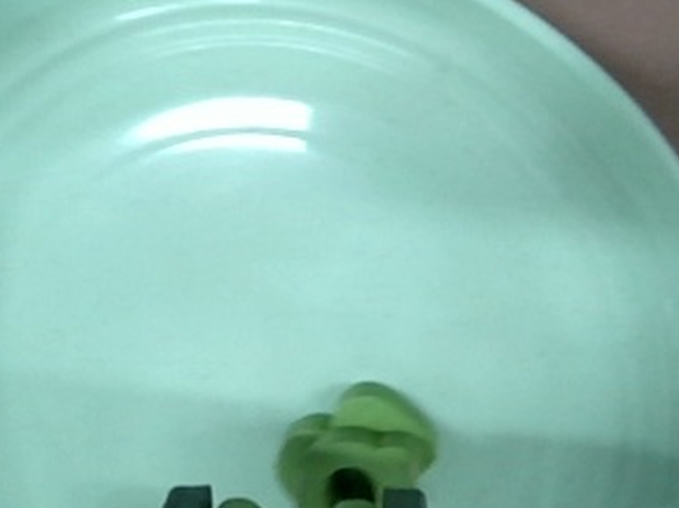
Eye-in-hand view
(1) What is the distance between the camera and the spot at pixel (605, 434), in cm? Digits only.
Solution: 18.3
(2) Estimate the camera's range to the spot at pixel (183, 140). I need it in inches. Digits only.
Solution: 7.3
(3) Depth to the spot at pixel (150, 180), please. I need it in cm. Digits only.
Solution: 18.9
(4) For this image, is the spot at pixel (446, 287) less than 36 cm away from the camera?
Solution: yes
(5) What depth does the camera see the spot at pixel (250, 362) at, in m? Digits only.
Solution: 0.195
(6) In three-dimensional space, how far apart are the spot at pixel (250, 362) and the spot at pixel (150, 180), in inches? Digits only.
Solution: 1.7
